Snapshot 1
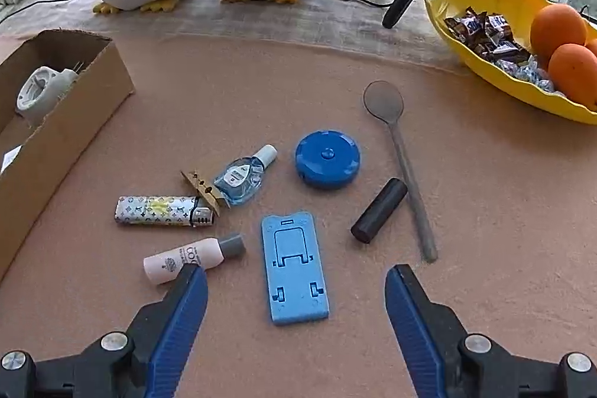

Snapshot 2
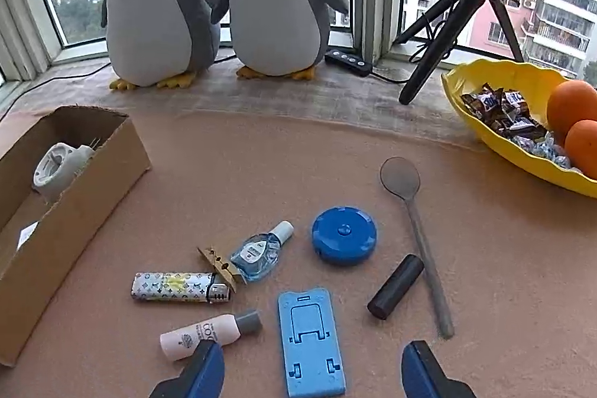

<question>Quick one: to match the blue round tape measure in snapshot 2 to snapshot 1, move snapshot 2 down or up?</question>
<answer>up</answer>
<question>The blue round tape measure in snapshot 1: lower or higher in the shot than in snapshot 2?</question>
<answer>higher</answer>
